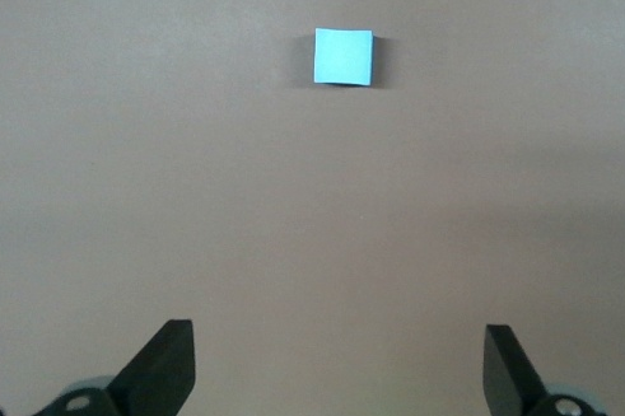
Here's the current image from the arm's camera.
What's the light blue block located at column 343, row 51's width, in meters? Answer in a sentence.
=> The estimated width of the light blue block located at column 343, row 51 is 0.062 m.
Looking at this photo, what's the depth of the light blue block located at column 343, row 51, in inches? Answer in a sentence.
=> Seen from the camera, the light blue block located at column 343, row 51 lies at a depth of 21.4 in.
